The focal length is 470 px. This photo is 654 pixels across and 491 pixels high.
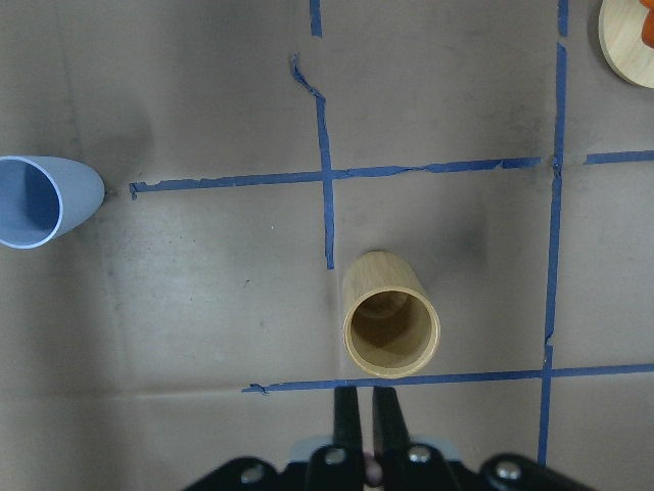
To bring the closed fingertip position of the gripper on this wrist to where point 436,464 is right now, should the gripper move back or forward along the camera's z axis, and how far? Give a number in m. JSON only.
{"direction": "back", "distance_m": 0.050}

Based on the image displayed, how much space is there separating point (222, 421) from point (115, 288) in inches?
7.81

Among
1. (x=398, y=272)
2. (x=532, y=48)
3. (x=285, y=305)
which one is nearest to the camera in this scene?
(x=398, y=272)

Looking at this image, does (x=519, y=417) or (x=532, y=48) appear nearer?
(x=532, y=48)

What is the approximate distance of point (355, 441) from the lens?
12.3 centimetres

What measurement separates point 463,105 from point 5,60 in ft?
1.505

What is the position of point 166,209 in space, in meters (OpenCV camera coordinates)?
(-0.177, -0.035, 0.500)

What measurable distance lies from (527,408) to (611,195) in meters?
0.257

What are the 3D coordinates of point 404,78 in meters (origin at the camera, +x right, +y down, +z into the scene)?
(0.070, -0.161, 0.464)

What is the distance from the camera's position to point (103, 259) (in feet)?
1.689

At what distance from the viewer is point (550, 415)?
0.551 m

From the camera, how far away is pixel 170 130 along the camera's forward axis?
0.481m

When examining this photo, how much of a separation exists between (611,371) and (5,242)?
630 mm

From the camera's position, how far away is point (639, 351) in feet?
1.735

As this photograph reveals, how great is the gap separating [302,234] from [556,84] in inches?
11.59

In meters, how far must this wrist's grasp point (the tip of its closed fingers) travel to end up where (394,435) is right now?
0.036

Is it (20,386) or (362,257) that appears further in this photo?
(20,386)

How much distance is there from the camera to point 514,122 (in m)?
0.472

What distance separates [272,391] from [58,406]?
257mm

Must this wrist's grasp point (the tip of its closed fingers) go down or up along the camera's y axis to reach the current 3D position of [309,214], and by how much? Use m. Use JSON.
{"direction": "up", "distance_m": 0.090}

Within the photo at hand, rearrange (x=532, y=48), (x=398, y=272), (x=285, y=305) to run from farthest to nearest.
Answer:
(x=285, y=305) > (x=532, y=48) > (x=398, y=272)

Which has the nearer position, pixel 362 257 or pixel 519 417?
pixel 362 257

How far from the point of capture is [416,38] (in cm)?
45.5

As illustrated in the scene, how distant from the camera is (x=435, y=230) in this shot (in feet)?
1.640

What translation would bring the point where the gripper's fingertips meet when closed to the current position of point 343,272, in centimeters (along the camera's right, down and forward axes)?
(0.1, -2.7, 35.3)

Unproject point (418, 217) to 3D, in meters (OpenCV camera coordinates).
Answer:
(0.090, -0.026, 0.497)

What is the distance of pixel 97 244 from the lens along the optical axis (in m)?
0.511
